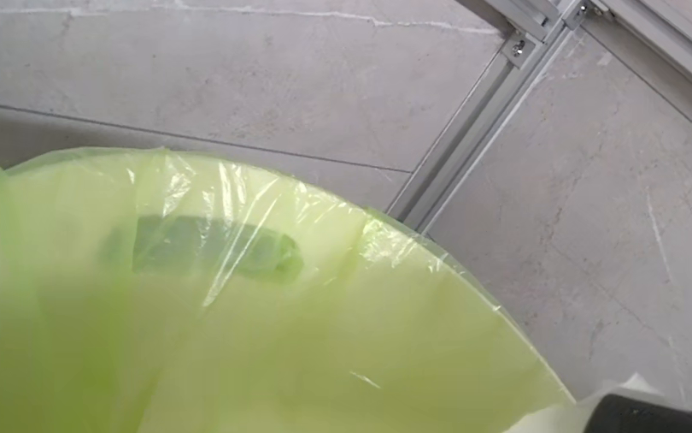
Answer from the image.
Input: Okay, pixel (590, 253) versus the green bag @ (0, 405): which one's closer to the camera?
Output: green bag @ (0, 405)
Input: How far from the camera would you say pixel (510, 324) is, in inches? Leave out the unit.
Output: 11.1
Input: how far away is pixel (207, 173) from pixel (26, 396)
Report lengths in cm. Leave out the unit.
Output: 9.1
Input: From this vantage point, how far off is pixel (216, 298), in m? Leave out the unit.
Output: 0.265
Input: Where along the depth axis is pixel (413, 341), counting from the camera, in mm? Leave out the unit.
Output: 295
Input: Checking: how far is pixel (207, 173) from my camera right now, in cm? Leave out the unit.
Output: 24.3
